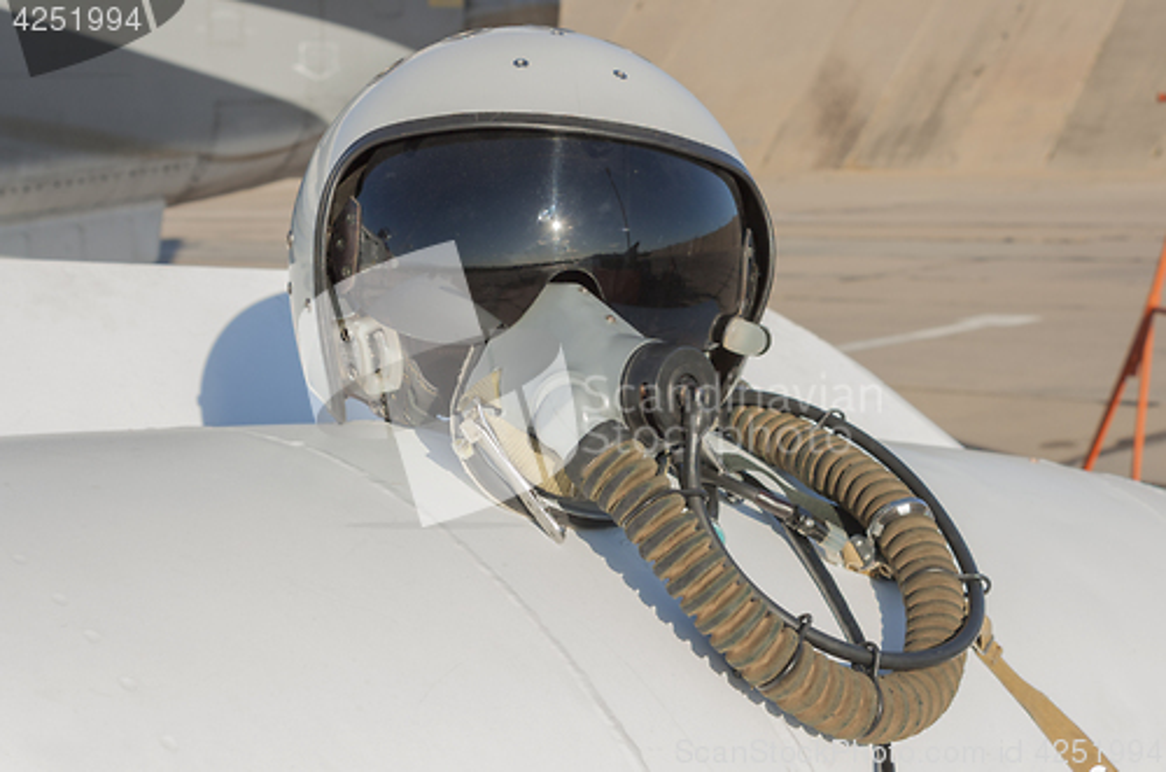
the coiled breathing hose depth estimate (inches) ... 25.2
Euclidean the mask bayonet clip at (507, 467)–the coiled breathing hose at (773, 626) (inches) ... 6.1
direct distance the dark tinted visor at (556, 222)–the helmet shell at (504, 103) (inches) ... 2.9
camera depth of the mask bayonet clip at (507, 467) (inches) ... 28.0
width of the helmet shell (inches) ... 8.9
